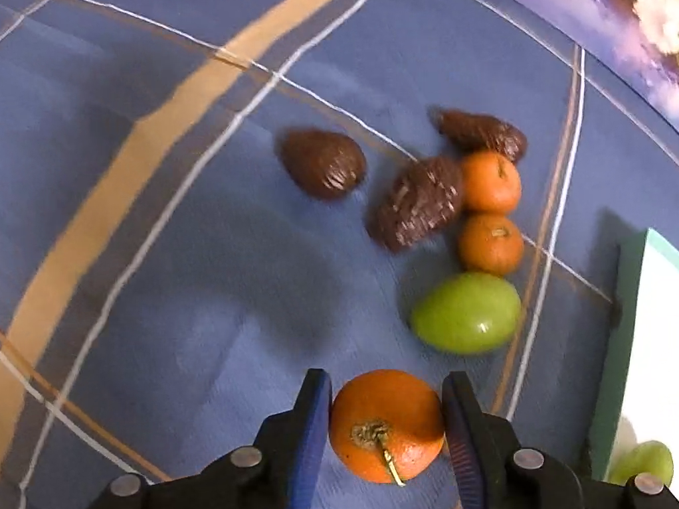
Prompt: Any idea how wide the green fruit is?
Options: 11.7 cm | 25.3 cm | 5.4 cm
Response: 5.4 cm

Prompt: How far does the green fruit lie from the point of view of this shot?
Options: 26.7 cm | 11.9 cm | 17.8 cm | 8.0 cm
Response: 17.8 cm

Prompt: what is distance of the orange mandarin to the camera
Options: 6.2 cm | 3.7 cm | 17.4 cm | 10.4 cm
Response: 10.4 cm

